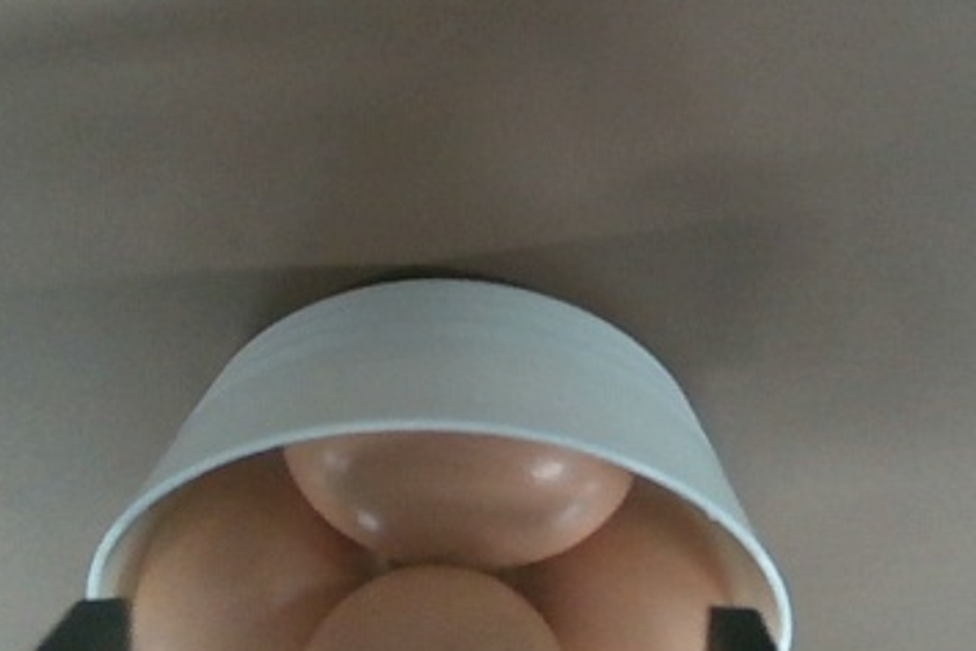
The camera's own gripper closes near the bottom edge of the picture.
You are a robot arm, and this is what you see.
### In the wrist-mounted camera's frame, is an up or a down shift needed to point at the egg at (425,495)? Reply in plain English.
Move the hand up.

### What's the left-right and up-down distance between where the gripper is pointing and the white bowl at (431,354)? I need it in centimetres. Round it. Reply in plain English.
0 centimeters to the right and 4 centimeters up in the gripper's frame.

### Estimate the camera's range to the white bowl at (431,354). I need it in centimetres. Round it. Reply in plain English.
Close to 16 centimeters.

